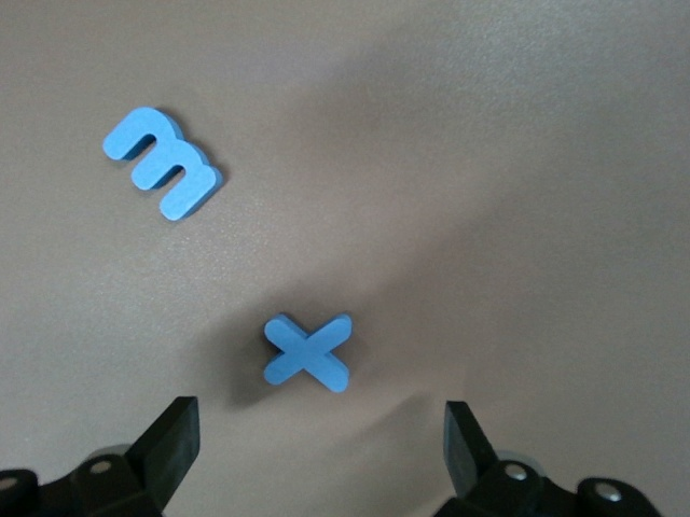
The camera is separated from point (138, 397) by 17 centimetres.
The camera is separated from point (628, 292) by 15 centimetres.
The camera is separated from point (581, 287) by 15 centimetres.
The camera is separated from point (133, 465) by 11 centimetres.
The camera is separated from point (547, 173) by 15 centimetres.
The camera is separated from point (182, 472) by 14 centimetres.
